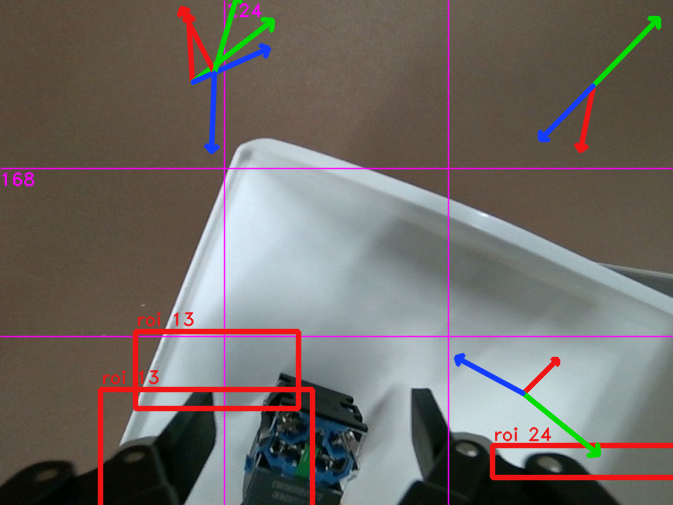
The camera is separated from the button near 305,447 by 5.5 inches.
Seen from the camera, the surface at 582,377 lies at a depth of 7.2 inches.
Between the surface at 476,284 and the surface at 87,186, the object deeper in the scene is the surface at 87,186.
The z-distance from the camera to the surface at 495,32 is 11.9 inches.
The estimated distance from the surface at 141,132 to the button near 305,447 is 9.3 inches.
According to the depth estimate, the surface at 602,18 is 12.4 inches from the camera.
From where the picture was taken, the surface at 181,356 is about 6.2 inches away.
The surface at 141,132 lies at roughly 10.9 inches from the camera.
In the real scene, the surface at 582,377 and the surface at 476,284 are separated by 2.8 inches, point to point.
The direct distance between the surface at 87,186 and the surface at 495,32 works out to 12.4 inches.
